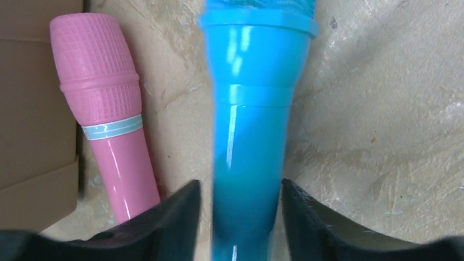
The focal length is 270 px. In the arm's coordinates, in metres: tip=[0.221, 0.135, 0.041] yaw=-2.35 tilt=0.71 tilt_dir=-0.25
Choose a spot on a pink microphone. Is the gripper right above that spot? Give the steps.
Pink microphone: pixel (97, 73)
Spot straight below the gripper: (239, 201)
Gap right in the image ≈ -0.082 m
Gap up in the image ≈ 0.069 m
Image right, in the arm's axes = (cos(yaw), sin(yaw)) = (cos(-2.35), sin(-2.35)) = (-0.703, -0.711)
Image up, in the arm's axes = (-sin(yaw), cos(yaw)) = (0.711, -0.703)
Move = gap right * image right + gap up * image up = -0.082 * (-0.703, -0.711) + 0.069 * (0.711, -0.703) = (0.107, 0.010) m
Target = tip + move = (0.221, 0.135) + (0.107, 0.010) = (0.328, 0.145) m
Distance to move = sqrt(0.107^2 + 0.010^2) = 0.107 m
Lined up (within 0.02 m)? 0.107 >= 0.02, so no
